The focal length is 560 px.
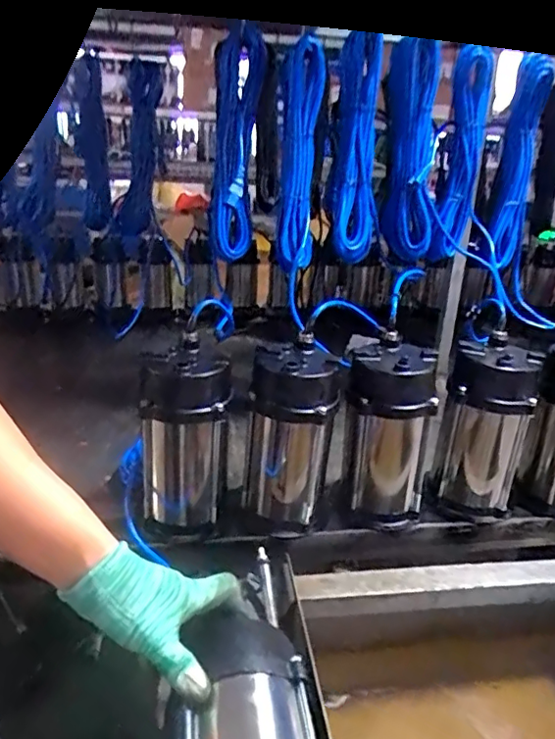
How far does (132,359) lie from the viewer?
1607mm

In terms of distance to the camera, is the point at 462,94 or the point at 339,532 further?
the point at 462,94

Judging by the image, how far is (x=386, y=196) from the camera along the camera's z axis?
1.061 m

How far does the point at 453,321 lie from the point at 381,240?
0.791 feet

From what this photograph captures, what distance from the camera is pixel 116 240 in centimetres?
154.1

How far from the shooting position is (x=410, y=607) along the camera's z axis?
0.726m

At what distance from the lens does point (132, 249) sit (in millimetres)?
1539

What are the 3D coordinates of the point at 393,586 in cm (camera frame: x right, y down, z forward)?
(14.8, 27.7, 71.9)

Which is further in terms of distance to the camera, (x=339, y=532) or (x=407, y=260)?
(x=407, y=260)

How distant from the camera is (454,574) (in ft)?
2.405

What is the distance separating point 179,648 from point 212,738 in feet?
0.230

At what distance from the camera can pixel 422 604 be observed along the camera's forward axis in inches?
28.63

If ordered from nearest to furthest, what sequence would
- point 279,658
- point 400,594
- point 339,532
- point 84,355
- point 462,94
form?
point 279,658 < point 400,594 < point 339,532 < point 462,94 < point 84,355

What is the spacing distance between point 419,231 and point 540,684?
2.347 ft

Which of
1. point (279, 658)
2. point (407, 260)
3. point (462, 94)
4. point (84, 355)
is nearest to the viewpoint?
point (279, 658)

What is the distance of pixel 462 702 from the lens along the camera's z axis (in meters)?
0.732

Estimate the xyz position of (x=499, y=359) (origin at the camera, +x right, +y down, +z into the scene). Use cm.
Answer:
(30.1, -1.4, 76.4)

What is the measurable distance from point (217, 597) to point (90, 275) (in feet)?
4.123

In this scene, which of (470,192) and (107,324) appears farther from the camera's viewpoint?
(107,324)

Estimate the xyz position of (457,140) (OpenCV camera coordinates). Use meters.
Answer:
(0.317, -0.403, 0.992)

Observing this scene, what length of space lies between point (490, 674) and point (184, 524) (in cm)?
46.0

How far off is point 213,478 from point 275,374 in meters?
0.182

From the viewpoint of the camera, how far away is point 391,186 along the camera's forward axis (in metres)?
1.031
